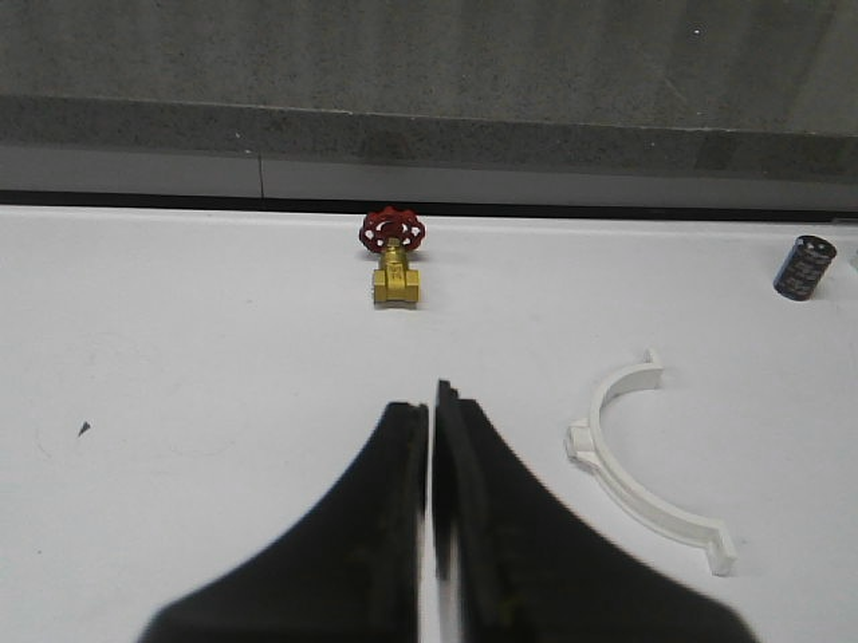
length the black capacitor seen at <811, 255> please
5.2 cm
